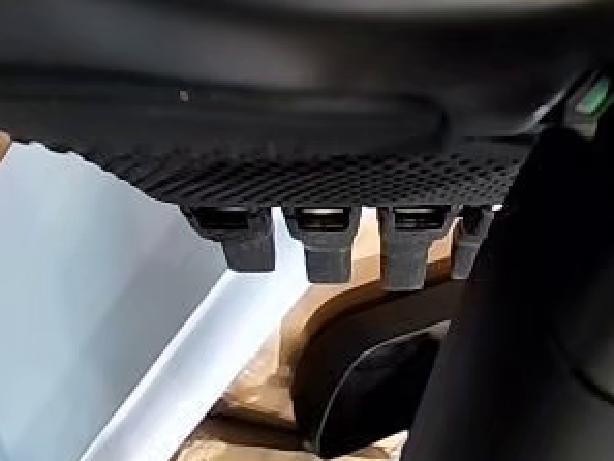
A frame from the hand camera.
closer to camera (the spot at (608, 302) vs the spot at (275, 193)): The spot at (608, 302)
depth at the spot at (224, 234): 14.2 centimeters
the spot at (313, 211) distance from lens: 11.9 centimeters
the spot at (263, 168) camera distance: 9.1 centimeters
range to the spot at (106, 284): 33.8 centimeters
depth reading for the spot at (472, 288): 6.9 centimeters
